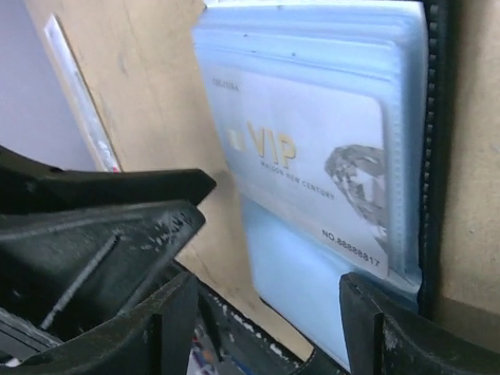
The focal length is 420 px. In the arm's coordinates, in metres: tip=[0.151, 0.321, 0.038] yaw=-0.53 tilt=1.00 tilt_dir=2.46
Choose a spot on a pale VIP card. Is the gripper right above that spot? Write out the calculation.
Pale VIP card: at (303, 147)
Spot straight below the gripper: (314, 259)
Error right in the picture ≈ -0.003 m
Error up in the picture ≈ 0.049 m
Picture right, in the arm's axes = (cos(yaw), sin(yaw)) = (cos(-0.53), sin(-0.53)) = (0.863, -0.506)
Picture up, in the arm's axes = (-sin(yaw), cos(yaw)) = (0.506, 0.863)
Move = error right * picture right + error up * picture up = -0.003 * (0.863, -0.506) + 0.049 * (0.506, 0.863) = (0.022, 0.044) m
Target = tip + move = (0.151, 0.321) + (0.022, 0.044) = (0.173, 0.365) m
Length of the move = sqrt(0.022^2 + 0.044^2) = 0.049 m
Lined up (within 0.02 m)? 0.049 >= 0.02, so no
